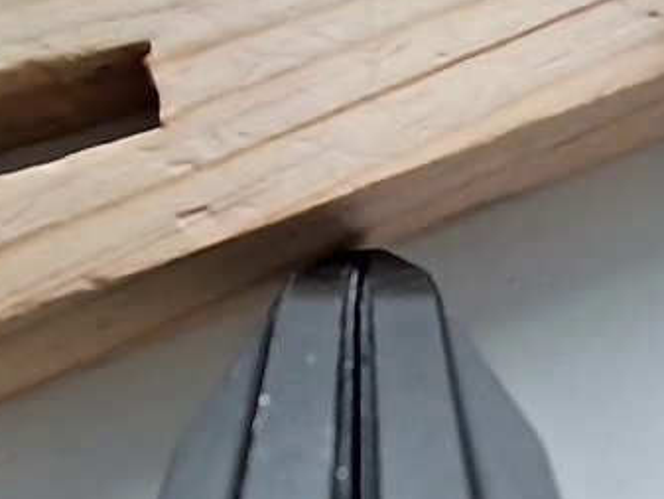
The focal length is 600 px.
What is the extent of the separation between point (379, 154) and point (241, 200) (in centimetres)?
2.1

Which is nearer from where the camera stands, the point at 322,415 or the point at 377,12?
the point at 322,415

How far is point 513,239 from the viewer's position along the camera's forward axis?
0.102m

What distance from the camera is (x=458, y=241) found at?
0.102 meters

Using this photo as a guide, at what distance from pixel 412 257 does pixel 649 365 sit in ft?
0.143

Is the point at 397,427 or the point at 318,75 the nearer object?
the point at 397,427

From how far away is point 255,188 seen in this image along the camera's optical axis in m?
0.083

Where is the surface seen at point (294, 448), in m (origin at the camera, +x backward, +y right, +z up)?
(-0.061, -0.004, -0.020)

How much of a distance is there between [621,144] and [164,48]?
0.081 m

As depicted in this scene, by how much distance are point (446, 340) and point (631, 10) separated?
69 mm

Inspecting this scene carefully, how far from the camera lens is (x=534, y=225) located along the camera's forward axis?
0.339ft

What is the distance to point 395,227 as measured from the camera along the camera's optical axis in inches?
3.86

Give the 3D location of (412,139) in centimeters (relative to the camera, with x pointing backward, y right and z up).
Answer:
(-8.7, 1.2, 1.6)

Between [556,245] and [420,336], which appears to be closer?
[420,336]

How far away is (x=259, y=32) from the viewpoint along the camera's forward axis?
9.1cm

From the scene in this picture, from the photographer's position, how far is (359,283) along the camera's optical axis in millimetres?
84

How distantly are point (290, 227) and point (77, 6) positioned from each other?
0.151 feet

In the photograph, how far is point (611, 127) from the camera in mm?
102

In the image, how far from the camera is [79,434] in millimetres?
90

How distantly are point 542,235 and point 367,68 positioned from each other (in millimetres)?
42

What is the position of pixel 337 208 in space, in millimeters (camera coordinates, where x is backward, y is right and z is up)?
(-86, 1, 6)
